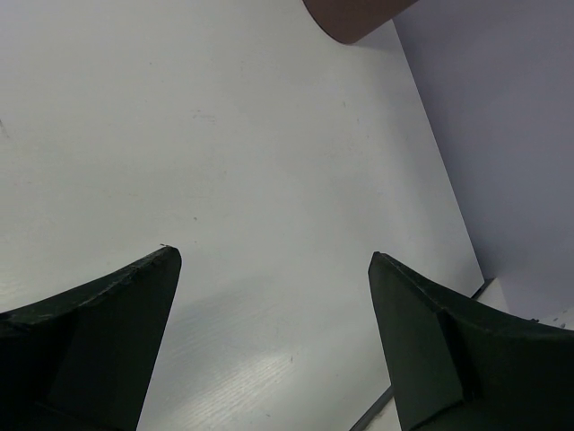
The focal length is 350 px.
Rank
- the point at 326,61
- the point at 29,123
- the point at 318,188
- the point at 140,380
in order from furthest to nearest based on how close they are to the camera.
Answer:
the point at 326,61 → the point at 318,188 → the point at 29,123 → the point at 140,380

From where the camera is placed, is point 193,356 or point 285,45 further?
point 285,45

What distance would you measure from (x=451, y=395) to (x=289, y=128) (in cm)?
41.0

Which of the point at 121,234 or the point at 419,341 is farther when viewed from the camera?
the point at 121,234

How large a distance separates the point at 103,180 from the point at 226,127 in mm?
147

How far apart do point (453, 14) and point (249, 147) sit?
0.593 meters

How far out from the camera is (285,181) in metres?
0.426

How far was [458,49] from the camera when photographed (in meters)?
0.718

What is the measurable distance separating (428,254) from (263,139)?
14.45 inches

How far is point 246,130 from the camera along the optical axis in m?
0.405

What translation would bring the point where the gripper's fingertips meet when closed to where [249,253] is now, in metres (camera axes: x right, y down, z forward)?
(-0.033, 0.020, 0.218)

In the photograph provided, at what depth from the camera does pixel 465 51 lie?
2.331 ft

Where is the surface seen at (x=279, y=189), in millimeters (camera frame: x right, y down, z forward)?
(-9, -35, 417)

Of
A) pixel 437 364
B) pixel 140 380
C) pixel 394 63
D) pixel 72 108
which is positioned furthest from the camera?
pixel 394 63

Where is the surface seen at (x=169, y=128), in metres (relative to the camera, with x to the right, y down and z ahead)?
(-0.114, -0.087, 0.342)

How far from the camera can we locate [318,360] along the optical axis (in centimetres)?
39.3

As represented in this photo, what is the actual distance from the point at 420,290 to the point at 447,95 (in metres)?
0.775

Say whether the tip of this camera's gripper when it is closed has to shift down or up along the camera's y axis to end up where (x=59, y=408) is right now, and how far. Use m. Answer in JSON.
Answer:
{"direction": "down", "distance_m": 0.024}

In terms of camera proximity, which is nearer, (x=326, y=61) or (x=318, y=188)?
(x=318, y=188)

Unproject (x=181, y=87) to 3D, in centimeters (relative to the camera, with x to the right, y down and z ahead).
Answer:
(-10.9, -13.5, 36.2)

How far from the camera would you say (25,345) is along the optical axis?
0.206 ft

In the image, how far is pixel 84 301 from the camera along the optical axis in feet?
0.285

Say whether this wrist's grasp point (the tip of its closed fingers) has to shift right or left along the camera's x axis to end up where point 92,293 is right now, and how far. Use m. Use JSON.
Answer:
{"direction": "left", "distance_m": 0.046}

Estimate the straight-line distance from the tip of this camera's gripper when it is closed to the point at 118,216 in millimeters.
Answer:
195

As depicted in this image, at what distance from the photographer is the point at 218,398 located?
30.9cm

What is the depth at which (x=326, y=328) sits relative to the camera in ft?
1.352

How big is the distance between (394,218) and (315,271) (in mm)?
208
